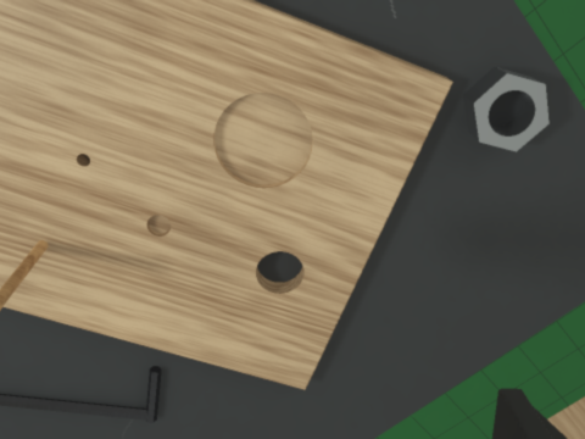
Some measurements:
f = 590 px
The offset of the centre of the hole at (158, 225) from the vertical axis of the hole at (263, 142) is 5.3 cm.
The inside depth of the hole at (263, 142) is 0.4 cm.
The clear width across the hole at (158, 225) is 0.9 cm.
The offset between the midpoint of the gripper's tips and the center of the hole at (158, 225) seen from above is 4.0 cm.
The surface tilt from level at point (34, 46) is 0 deg.
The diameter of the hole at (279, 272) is 2.0 cm.
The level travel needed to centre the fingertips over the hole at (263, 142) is 2.2 cm.
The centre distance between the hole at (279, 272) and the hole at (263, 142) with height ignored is 5.6 cm.
